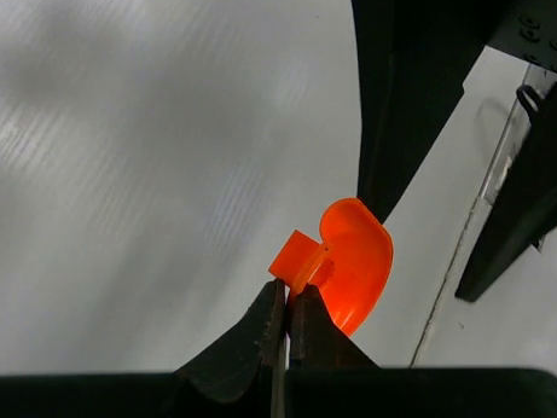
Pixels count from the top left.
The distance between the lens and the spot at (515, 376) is 0.032 m.
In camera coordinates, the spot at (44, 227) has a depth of 0.262 m.
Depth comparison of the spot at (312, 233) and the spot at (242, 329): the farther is the spot at (312, 233).
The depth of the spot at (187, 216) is 0.303 m.
